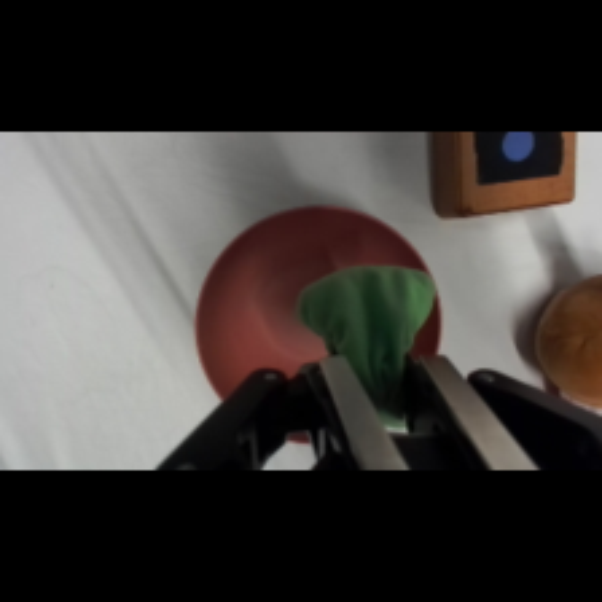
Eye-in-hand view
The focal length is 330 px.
### Give a pixel on the pink bowl, and its distance along the optical axis in inches.
(248, 315), 10.8 inches

### Let me know the depth of the green triangle. In inches, please.
5.1 inches.

### Find the table and give the pixel.
(108, 270)

### What's the z-distance of the brown square block from the camera in inches?
9.0 inches.

### Who is nearer to the camera, the surface at (366, 372) or the surface at (181, 393)?
The surface at (366, 372).

